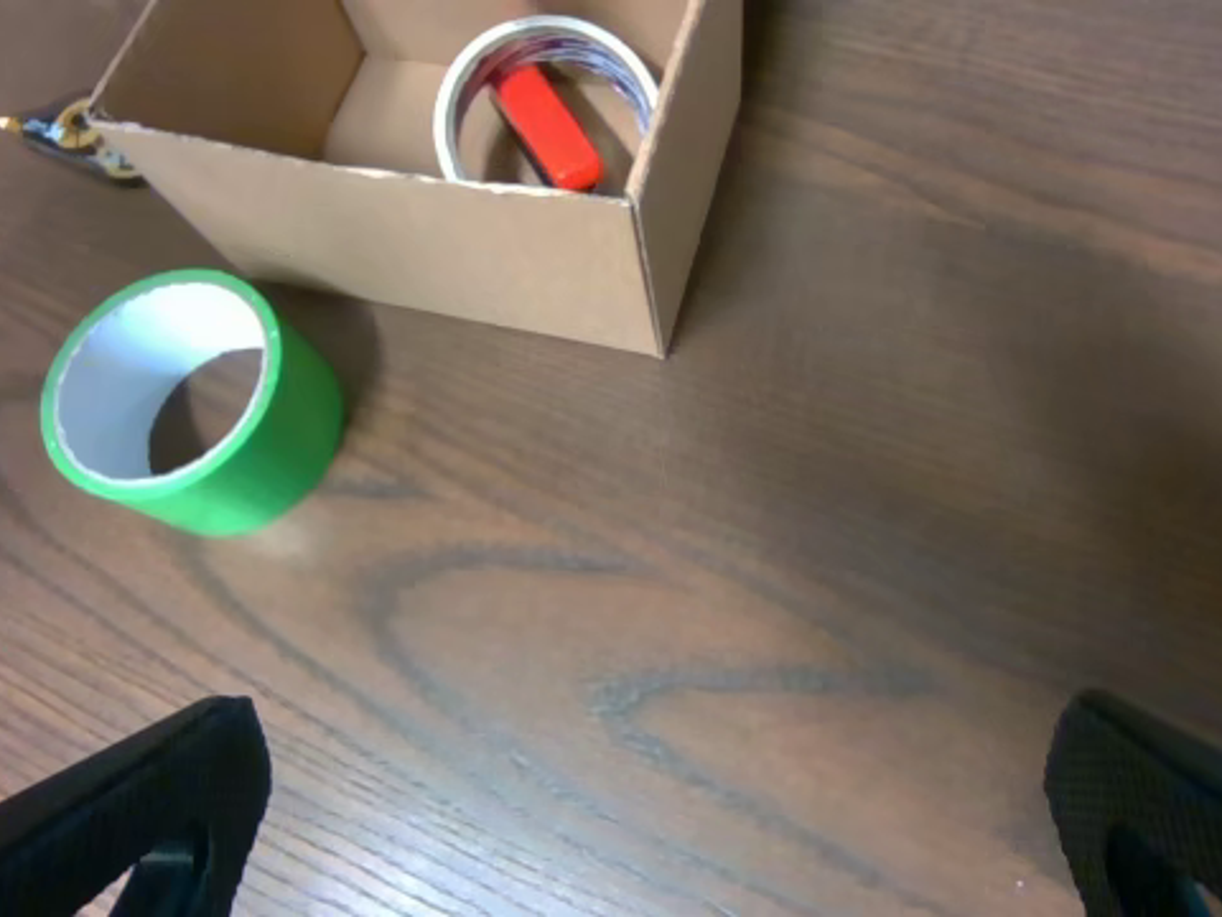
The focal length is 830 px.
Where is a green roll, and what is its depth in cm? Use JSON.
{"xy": [187, 317], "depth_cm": 31.9}
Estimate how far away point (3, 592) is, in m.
0.317
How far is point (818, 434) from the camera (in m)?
0.307
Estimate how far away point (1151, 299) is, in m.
0.314
